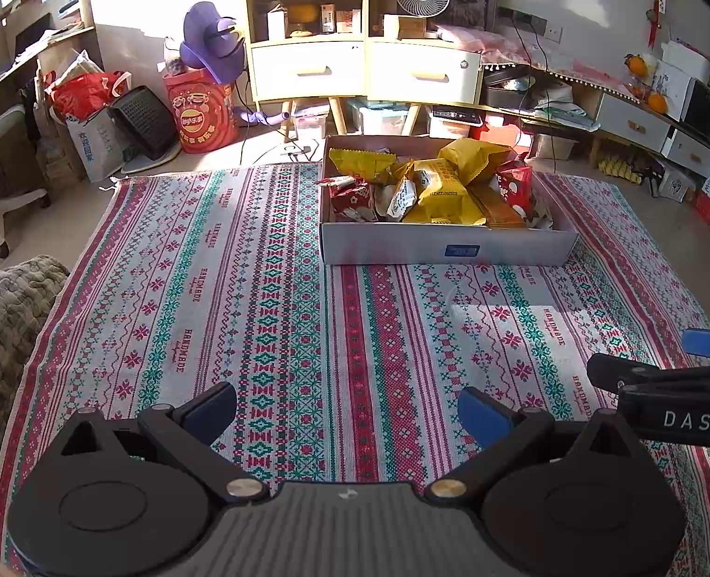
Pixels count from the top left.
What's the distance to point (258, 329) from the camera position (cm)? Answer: Roughly 26.5 cm from the viewpoint.
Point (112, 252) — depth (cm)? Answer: Approximately 32.7 cm.
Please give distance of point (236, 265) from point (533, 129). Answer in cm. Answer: Somewhere around 126.2 cm.
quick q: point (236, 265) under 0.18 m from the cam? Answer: no
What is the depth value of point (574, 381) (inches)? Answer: I'd say 8.9 in.
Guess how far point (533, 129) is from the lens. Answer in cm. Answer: About 109.7 cm.
